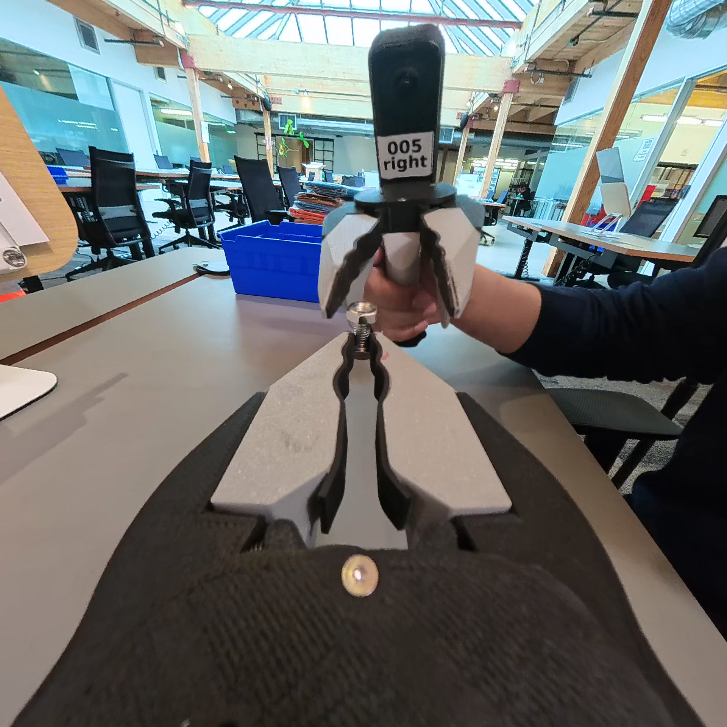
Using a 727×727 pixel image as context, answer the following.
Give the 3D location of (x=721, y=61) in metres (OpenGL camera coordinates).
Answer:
(3.788, 3.195, -3.227)

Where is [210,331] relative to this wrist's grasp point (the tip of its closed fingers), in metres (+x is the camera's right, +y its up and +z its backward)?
(-0.210, 0.029, -0.267)

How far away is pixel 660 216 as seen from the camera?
8.728 ft

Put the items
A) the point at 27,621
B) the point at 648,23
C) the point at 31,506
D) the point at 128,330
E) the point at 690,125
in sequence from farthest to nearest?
the point at 690,125 > the point at 648,23 > the point at 128,330 > the point at 31,506 > the point at 27,621

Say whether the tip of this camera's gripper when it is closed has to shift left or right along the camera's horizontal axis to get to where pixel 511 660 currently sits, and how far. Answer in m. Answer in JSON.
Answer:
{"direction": "right", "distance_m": 0.021}

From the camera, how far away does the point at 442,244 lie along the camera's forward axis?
15.3cm

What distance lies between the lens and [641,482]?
0.332 meters

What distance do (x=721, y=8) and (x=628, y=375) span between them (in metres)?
5.436

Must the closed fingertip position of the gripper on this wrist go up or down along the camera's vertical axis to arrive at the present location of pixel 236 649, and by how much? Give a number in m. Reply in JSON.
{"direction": "down", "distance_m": 0.055}

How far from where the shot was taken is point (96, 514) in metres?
0.193

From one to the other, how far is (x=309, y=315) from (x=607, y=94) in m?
7.123

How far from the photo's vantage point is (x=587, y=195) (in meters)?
3.501

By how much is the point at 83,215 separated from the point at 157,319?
9.551 ft

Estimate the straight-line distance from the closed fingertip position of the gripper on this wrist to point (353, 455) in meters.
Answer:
0.134

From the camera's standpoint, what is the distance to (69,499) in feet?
0.656

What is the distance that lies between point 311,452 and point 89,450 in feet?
0.842

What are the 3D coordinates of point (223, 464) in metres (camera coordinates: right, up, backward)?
(-0.033, -0.024, -0.073)

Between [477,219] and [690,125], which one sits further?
[690,125]

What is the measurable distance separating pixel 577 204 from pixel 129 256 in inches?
197.40

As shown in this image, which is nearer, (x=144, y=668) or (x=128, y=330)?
(x=144, y=668)

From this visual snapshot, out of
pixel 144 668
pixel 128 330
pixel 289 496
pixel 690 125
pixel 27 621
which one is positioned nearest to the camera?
pixel 144 668

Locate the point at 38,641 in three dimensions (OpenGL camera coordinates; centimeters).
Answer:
(-15.0, -12.8, -14.1)

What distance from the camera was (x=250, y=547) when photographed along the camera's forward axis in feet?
0.191

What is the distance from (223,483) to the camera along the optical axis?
0.224 feet

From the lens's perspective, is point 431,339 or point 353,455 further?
point 431,339

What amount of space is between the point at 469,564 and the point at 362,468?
195mm

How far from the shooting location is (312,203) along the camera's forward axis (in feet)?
5.601
